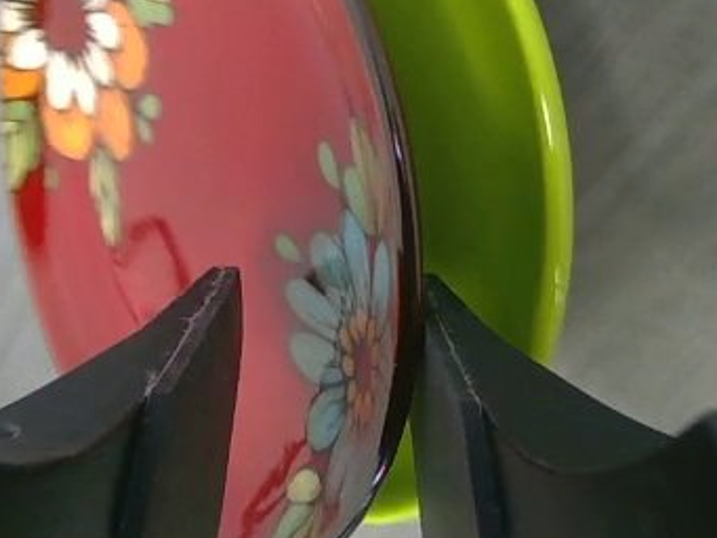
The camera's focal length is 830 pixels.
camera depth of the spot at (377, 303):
133 mm
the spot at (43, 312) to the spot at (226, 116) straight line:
98 mm
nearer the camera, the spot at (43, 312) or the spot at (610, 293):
the spot at (610, 293)
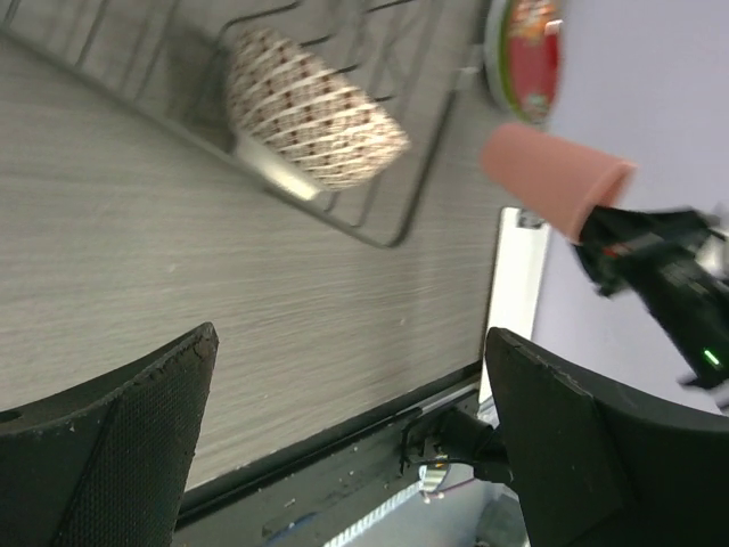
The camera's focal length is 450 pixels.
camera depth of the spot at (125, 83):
256 mm
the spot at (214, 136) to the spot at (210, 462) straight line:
247 mm
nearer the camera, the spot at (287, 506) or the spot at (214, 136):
the spot at (214, 136)
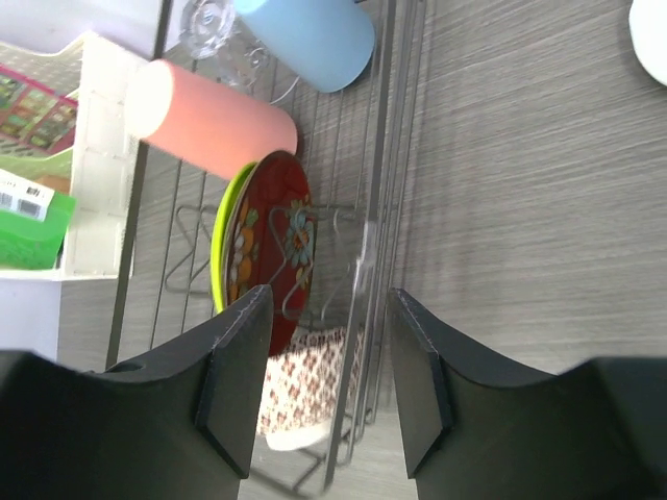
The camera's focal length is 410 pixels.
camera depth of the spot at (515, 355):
280 mm
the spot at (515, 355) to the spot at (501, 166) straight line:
137 mm
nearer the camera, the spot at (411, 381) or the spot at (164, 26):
the spot at (411, 381)
